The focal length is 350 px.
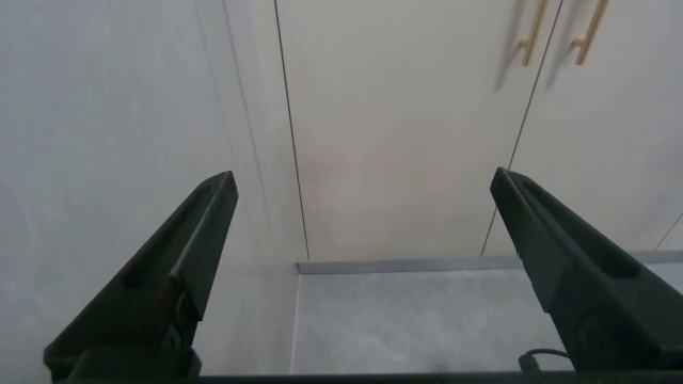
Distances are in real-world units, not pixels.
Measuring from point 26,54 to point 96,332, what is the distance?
0.459ft

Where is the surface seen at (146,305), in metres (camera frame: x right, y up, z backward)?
(-0.041, -0.023, -0.072)

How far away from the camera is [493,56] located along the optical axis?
519 millimetres

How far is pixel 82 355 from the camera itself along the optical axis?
0.197ft

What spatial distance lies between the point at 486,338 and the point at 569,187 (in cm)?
36.7

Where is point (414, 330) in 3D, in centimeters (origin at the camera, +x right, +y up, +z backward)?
(16.3, -30.6, -77.4)

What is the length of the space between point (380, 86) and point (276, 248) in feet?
1.040

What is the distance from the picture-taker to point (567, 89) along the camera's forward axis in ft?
1.828

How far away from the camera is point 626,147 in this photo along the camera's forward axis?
2.067ft

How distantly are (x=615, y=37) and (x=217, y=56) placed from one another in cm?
56.5

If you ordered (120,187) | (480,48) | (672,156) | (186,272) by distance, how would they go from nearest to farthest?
(186,272) → (120,187) → (480,48) → (672,156)

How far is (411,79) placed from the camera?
1.748 ft

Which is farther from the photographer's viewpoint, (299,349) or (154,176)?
(299,349)

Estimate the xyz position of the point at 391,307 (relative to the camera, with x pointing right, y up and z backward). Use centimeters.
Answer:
(11.5, -26.5, -80.7)

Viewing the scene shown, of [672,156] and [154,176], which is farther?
[672,156]

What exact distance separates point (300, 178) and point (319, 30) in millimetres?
257

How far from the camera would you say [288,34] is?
0.479 meters

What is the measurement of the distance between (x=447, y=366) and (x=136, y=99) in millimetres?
751

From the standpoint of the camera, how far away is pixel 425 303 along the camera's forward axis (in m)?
0.814

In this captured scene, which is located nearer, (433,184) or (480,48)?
(480,48)

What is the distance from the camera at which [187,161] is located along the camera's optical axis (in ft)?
0.888

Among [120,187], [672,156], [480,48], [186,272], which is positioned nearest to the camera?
[186,272]

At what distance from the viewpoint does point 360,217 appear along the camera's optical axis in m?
0.706
